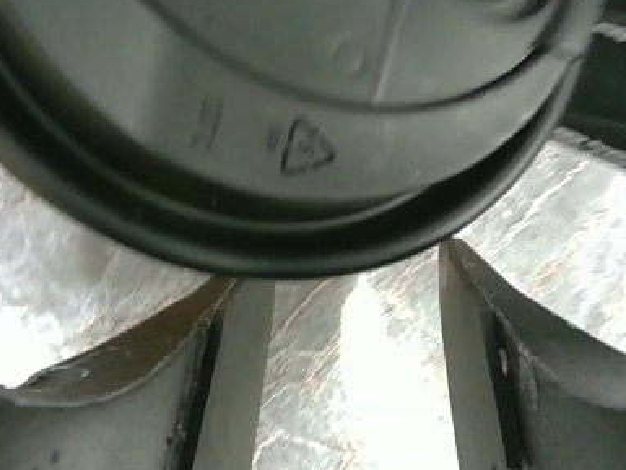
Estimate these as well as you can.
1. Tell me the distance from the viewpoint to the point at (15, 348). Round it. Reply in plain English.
The depth is 16 cm.
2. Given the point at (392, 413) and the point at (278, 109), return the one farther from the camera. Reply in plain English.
The point at (392, 413), it's more distant.
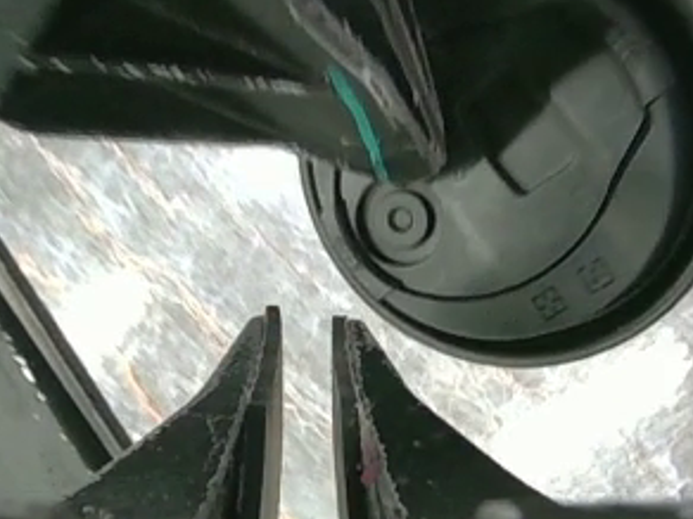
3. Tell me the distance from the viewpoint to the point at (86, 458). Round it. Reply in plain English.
The depth is 37 cm.
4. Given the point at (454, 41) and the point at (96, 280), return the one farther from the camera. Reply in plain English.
The point at (96, 280), it's more distant.
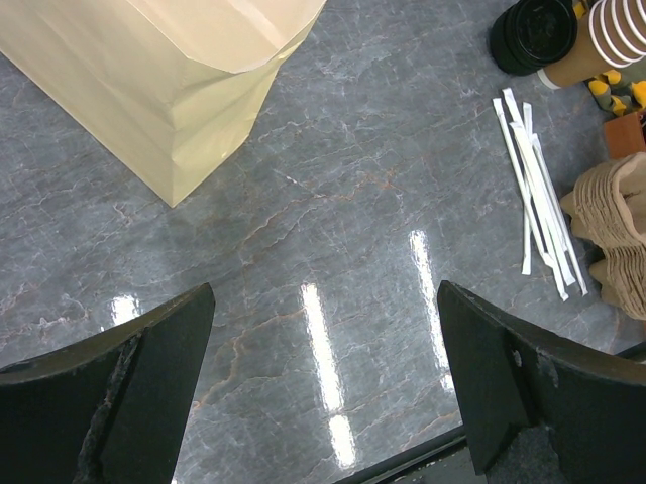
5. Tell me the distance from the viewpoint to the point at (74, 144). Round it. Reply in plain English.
The depth is 35 cm.
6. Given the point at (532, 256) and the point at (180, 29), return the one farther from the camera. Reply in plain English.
The point at (532, 256), it's more distant.
